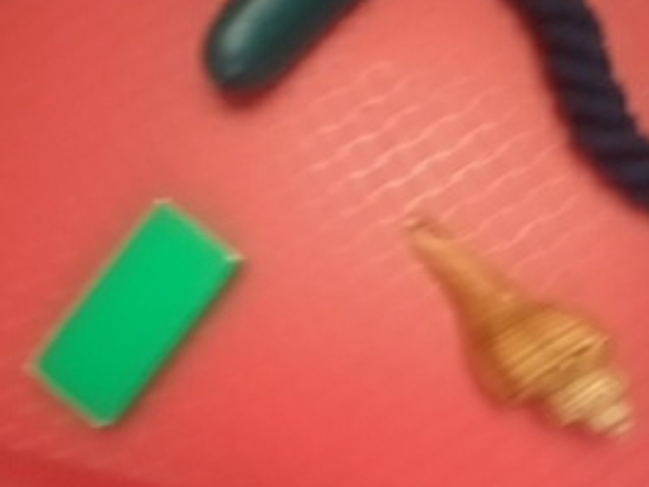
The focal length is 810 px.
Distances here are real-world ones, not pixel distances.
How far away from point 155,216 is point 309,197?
4.5 centimetres

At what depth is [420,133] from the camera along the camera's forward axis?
0.24 meters

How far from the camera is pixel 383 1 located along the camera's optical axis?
25.1 centimetres

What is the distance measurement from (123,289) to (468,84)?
0.12m

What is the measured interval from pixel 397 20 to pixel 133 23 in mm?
81

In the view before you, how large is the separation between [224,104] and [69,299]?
0.241 feet

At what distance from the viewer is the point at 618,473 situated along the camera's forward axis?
8.83 inches

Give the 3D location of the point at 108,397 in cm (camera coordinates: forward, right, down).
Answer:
(22.7, -5.9, 4.2)

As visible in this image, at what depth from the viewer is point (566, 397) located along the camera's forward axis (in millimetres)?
207

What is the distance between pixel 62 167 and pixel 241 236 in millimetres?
58

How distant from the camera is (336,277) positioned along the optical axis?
23.9 cm

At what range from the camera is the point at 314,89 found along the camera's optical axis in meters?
0.25

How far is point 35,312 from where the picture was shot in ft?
0.80

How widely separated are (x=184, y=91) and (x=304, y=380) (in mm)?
94

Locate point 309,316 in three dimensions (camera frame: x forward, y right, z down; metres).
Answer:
(0.238, -0.005, 0.021)

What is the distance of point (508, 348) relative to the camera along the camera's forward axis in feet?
0.69

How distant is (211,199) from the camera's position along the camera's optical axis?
24.5 centimetres

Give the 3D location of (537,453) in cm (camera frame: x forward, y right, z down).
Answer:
(22.7, 6.1, 6.1)
